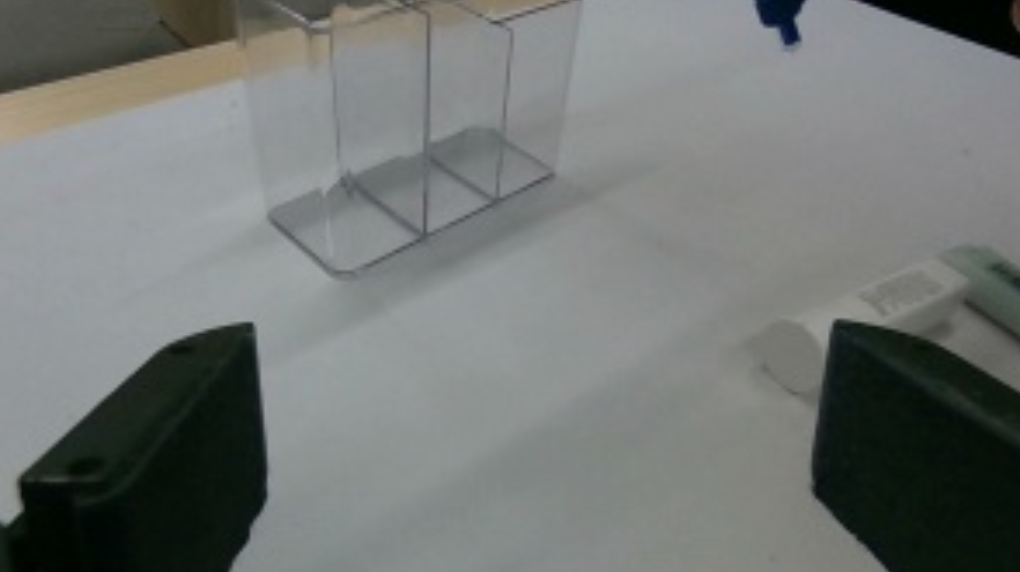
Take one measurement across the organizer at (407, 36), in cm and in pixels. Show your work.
Physical size ≈ 13.1 cm
Edge pixels: (255, 125), (569, 68)
Size in the image = √((569 - 255)² + (125 - 68)²) = 319 px
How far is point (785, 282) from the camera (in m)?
0.31
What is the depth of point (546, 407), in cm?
25.4
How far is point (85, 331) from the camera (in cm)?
26.7
